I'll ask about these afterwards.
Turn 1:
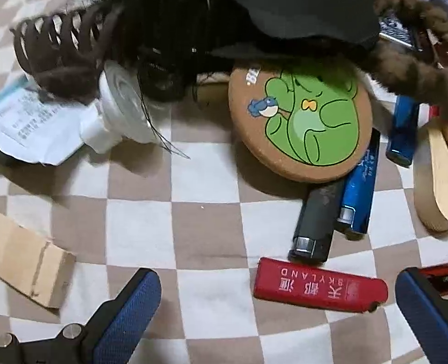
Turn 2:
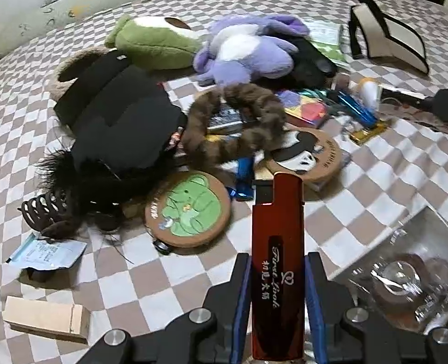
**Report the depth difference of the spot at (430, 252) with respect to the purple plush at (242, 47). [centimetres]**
-19.5 centimeters

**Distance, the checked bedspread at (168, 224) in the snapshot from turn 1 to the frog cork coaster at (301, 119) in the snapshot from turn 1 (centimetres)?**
9.5 centimeters

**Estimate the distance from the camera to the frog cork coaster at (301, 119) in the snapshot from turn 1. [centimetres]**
15.3 centimeters

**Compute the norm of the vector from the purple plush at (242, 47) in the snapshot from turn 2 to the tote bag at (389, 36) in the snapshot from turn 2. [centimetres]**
31.1 centimeters

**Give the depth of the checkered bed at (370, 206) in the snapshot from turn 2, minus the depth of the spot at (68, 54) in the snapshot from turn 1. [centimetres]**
15.7 centimeters

